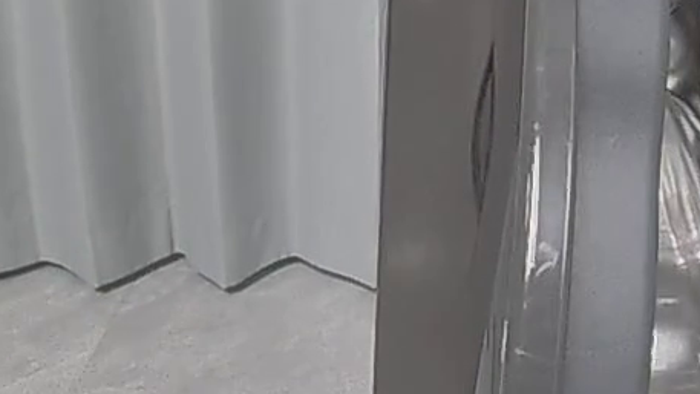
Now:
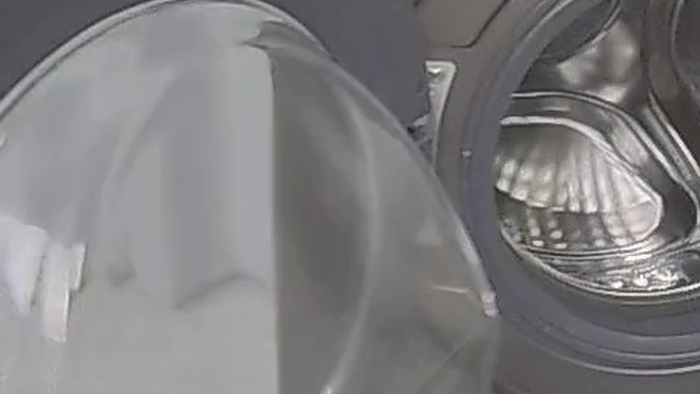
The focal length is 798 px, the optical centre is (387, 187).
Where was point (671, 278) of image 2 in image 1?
out of view
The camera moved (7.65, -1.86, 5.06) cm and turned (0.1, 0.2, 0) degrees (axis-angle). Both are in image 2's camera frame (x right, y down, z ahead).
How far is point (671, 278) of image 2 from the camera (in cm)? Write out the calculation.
In image 1: out of view, so can't triangulate
Depth ≈ 67.8 cm
